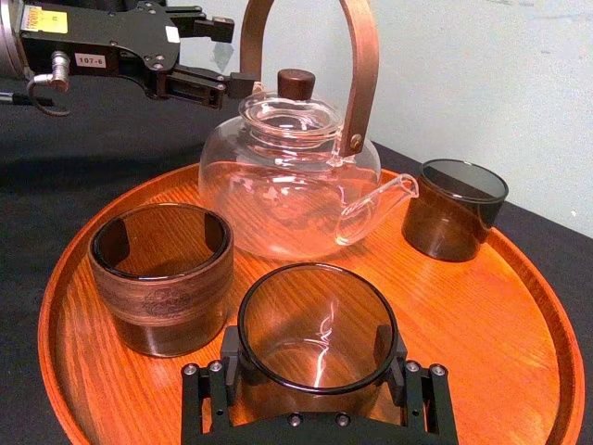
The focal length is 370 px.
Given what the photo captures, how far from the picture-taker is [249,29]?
10.79 inches

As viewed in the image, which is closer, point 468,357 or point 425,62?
point 468,357

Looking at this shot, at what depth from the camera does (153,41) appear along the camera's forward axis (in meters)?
0.253

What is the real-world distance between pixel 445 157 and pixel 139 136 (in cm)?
37.2

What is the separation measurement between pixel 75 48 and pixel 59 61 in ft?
0.045

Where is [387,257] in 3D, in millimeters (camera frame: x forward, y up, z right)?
(287, -23, 70)

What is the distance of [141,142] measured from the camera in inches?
16.86

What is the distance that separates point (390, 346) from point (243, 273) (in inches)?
4.96

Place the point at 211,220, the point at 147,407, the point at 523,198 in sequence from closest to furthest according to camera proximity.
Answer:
1. the point at 147,407
2. the point at 211,220
3. the point at 523,198

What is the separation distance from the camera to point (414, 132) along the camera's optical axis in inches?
17.99

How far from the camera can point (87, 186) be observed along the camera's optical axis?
0.339m

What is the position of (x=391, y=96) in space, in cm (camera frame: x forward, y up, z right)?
(46.5, 16.8, 11.8)

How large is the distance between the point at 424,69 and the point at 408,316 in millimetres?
313

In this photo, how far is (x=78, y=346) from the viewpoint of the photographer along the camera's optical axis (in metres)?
0.196

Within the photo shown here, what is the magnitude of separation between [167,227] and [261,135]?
0.086 metres

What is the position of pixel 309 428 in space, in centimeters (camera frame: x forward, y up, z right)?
(12.0, -6.6, 0.4)

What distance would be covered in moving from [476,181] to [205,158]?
0.209 meters

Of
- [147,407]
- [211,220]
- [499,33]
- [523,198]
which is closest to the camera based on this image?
[147,407]

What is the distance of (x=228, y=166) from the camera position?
25.1 cm

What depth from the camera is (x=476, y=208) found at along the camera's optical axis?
0.852 ft

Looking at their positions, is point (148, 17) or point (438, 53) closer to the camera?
point (148, 17)

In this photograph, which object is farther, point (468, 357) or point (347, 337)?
point (468, 357)

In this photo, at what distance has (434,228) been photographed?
0.919 feet
